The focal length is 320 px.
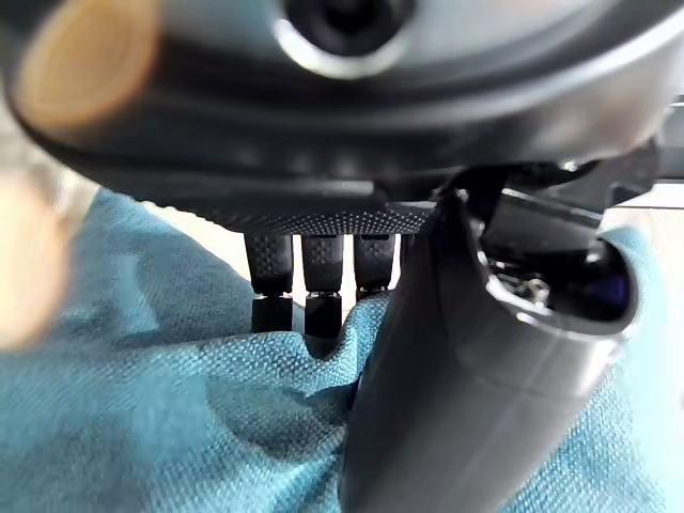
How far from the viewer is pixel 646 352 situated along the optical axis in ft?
0.369

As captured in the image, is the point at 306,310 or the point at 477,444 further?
the point at 306,310

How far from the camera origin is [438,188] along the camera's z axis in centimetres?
6.6

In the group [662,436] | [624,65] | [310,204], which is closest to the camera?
[624,65]

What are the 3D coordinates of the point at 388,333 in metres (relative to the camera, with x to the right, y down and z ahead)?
(0.008, 0.017, 0.086)

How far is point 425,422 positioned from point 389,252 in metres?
0.061

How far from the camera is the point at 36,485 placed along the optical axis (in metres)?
0.083

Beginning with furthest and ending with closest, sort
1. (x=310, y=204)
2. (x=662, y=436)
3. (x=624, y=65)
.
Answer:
(x=662, y=436)
(x=310, y=204)
(x=624, y=65)

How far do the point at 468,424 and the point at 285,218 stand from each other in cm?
6.3

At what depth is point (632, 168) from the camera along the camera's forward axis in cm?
6.5

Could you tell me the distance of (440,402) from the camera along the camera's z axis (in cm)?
7.2

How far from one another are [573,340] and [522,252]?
19mm

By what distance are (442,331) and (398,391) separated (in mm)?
24

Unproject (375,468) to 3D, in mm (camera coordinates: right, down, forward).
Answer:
(5, 56, 90)

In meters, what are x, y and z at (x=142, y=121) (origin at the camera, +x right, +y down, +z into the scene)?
(-0.032, -0.022, 0.048)

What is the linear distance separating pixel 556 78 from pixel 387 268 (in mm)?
87

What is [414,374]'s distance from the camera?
7.5cm

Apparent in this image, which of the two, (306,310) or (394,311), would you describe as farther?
(306,310)

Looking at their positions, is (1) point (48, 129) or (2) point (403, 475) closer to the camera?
(1) point (48, 129)

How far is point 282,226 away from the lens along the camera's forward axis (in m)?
0.085

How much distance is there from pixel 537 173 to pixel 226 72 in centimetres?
5.5

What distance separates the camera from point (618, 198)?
68mm

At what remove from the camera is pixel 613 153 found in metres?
0.055
